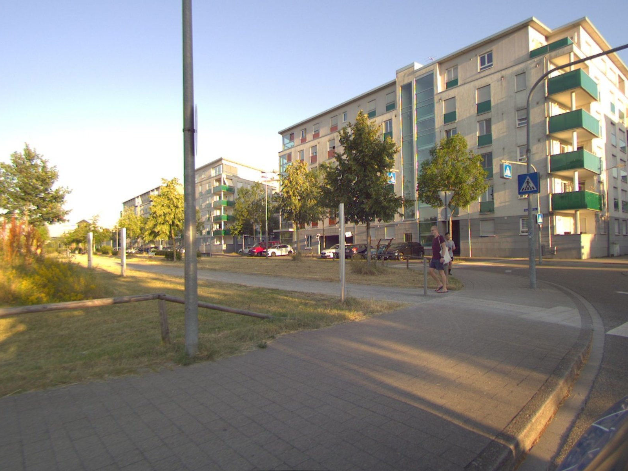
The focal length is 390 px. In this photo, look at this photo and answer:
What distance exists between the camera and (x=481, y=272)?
16.9 m

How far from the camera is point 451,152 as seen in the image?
1198 inches

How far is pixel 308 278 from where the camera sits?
48.8 ft

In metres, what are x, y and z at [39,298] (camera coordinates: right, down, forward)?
(-5.90, 1.30, 8.04)

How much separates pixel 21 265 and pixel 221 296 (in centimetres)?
453

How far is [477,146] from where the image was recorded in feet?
115

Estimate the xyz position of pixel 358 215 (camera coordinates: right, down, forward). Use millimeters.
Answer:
(1835, -816, 16447)

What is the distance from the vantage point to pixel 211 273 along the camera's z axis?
59.1 feet

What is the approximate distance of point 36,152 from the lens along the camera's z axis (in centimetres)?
2063

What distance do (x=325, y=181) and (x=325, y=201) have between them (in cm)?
105

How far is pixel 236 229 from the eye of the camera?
7040 centimetres

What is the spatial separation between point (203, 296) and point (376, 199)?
8120mm

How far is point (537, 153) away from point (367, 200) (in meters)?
22.9

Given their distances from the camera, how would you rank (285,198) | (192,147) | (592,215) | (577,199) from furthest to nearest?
1. (592,215)
2. (577,199)
3. (285,198)
4. (192,147)

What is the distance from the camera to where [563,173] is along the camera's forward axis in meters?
31.3

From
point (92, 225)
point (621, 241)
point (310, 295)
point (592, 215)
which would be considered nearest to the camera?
point (310, 295)

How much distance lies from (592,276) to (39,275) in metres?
17.5

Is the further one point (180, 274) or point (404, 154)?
point (404, 154)

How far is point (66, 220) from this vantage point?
22833 mm

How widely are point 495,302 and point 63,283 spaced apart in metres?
9.63

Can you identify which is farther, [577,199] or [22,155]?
[577,199]

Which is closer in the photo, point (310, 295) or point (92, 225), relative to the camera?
point (310, 295)

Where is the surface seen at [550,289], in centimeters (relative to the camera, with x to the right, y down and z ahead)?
(637, 141, 1095)
